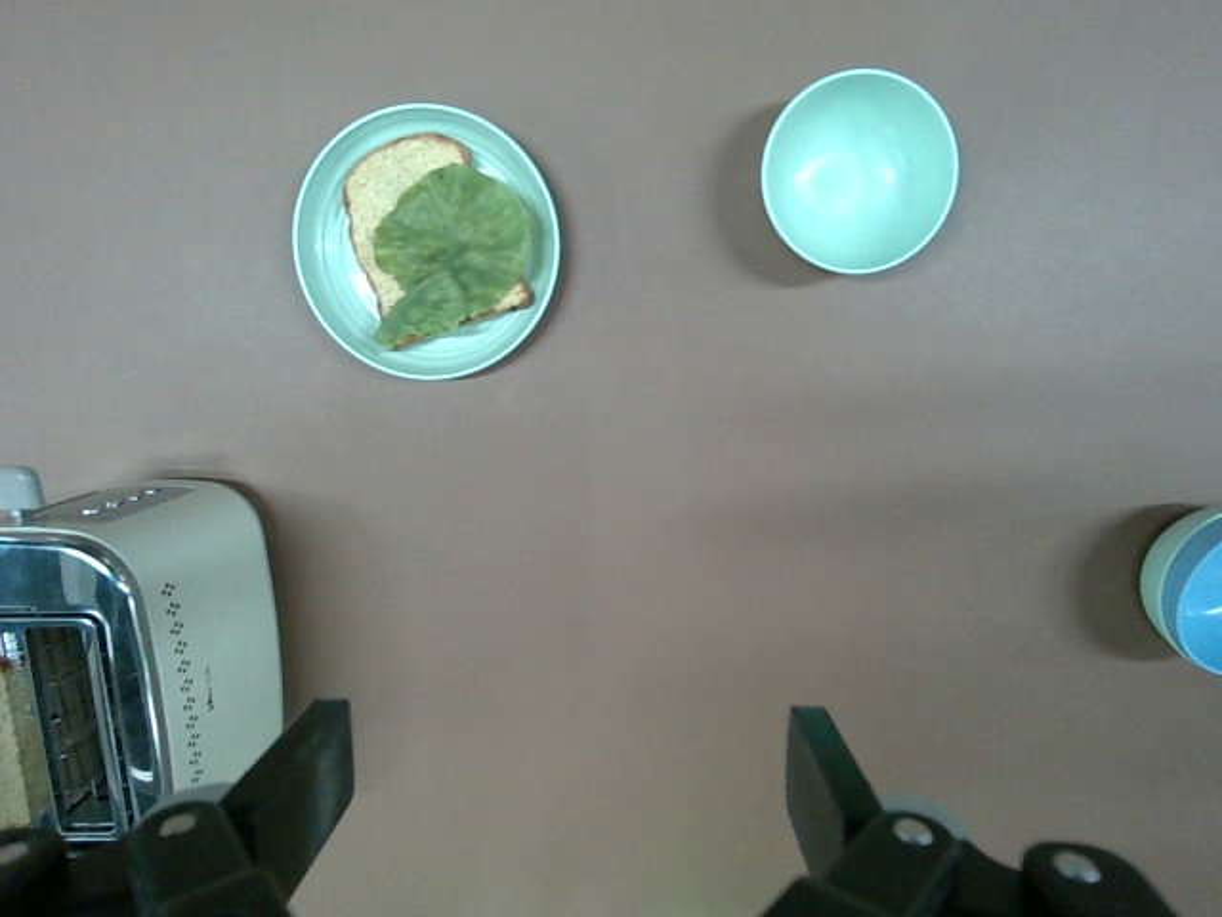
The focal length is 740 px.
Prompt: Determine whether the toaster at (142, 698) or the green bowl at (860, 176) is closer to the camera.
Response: toaster

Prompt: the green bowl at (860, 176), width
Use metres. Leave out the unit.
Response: 0.134

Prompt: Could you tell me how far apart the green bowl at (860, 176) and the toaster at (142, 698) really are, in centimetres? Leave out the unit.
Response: 60.1

